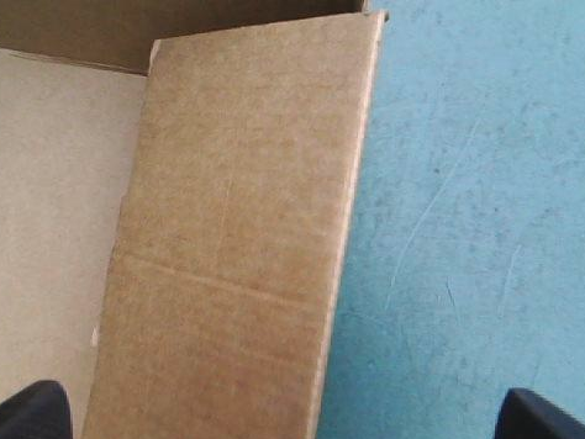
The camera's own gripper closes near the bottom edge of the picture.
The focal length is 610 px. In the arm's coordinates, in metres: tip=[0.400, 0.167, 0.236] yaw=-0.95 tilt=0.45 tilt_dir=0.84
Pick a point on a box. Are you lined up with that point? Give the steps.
Box: pixel (19, 151)
Spot straight below the gripper: (313, 366)
Error right in the image ≈ -0.141 m
Error up in the image ≈ 0.098 m
Image right, in the arm's axes = (cos(yaw), sin(yaw)) = (cos(-0.95), sin(-0.95)) = (0.582, -0.813)
Image up, in the arm's axes = (-sin(yaw), cos(yaw)) = (0.813, 0.582)
Move = error right × image right + error up × image up = -0.141 × (0.582, -0.813) + 0.098 × (0.813, 0.582) = (-0.002, 0.172) m
Target = tip + move = (0.400, 0.167) + (-0.002, 0.172) = (0.398, 0.339) m
Length of the move = √((-0.002)² + 0.172²) = 0.172 m
Lined up (within 0.02 m)? 0.172 ≥ 0.02, so no
